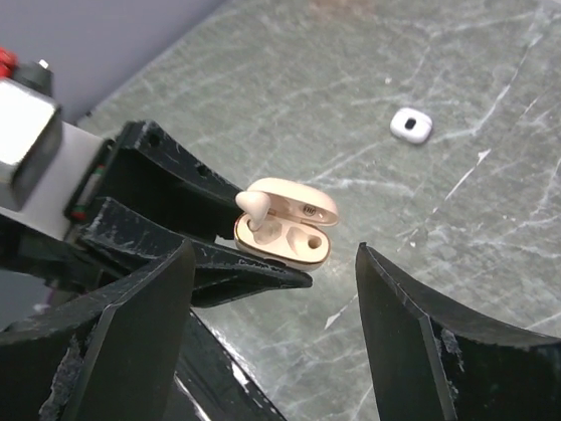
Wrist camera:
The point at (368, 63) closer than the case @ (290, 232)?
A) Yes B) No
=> B
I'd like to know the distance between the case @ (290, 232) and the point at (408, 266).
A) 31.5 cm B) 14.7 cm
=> A
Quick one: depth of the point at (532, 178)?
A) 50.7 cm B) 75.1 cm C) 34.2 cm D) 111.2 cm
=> A
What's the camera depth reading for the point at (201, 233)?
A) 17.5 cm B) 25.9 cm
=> B
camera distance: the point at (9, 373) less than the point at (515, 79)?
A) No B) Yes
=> B
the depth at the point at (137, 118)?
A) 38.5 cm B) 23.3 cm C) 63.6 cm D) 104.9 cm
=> C
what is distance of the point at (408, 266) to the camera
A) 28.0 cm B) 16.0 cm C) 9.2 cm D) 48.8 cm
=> D
